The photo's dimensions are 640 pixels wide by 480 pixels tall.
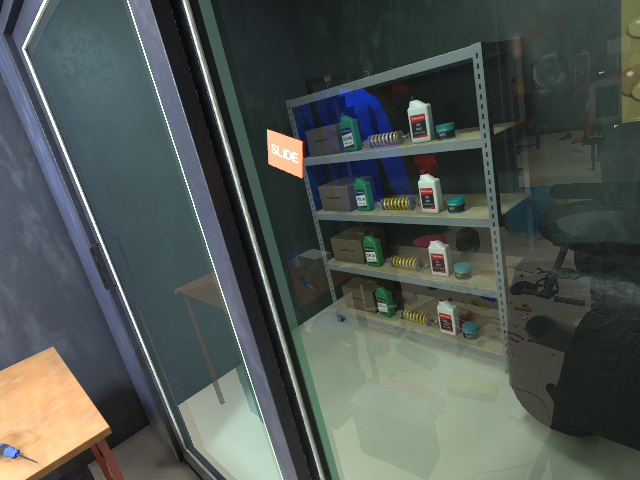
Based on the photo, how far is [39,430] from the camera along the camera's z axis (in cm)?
114.9

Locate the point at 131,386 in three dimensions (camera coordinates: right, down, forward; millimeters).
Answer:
(-998, 775, 2129)

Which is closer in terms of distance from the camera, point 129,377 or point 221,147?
point 221,147

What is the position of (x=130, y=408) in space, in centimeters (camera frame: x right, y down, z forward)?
(-100.5, 89.4, 213.3)

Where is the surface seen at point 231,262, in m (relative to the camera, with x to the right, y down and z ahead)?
(-0.174, 0.044, 0.790)

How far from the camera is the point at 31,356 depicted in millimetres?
1653

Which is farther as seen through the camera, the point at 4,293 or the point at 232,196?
the point at 4,293

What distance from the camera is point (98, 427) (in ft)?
3.611

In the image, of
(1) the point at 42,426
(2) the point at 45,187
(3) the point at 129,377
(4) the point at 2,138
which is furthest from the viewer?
(3) the point at 129,377

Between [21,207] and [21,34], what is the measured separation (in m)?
0.793

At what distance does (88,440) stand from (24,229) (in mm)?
1148

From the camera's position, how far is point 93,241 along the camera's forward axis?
157.4 centimetres

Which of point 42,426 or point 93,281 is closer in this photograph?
point 42,426

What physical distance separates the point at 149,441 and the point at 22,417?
0.978m

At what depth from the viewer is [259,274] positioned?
32.41 inches

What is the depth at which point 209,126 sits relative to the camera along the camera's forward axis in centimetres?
75.5

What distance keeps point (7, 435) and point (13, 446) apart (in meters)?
0.082

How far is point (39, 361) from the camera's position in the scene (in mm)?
1590

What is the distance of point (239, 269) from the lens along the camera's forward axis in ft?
2.635

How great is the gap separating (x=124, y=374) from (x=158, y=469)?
50.7 centimetres

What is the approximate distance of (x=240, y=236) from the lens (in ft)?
2.699

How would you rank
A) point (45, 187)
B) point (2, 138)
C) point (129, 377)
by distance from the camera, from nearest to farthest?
1. point (2, 138)
2. point (45, 187)
3. point (129, 377)

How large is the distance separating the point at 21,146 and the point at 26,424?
3.875ft
